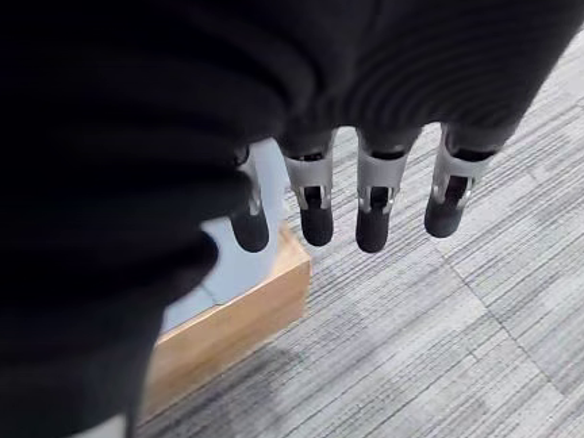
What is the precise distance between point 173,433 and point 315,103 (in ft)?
1.759

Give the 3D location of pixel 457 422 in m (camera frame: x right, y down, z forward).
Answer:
(0.215, 0.263, 0.514)

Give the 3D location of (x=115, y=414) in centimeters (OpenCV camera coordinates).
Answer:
(-2.7, 3.0, 6.4)

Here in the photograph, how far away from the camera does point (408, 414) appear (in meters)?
0.519

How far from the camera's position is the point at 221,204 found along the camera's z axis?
0.198ft

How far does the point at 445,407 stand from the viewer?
522mm

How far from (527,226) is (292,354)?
417mm

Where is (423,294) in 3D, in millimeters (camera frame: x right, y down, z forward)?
(190, 107, 593)

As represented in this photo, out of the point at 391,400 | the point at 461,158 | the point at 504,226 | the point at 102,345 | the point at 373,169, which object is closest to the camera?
the point at 102,345

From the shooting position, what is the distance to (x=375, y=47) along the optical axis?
6.0cm

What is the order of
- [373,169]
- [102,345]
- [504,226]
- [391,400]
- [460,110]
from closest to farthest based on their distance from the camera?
[102,345], [460,110], [373,169], [391,400], [504,226]

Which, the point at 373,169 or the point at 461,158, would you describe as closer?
the point at 461,158

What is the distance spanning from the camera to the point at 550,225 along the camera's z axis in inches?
25.61

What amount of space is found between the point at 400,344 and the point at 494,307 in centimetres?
14.9

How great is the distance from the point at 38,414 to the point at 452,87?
0.087m

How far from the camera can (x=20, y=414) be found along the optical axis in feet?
0.251

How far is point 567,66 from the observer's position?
806mm

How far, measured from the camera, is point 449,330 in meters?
0.569

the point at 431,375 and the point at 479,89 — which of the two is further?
the point at 431,375

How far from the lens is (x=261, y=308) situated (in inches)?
18.65

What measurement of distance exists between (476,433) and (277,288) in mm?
327

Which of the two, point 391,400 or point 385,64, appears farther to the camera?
point 391,400

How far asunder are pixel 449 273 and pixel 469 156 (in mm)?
528
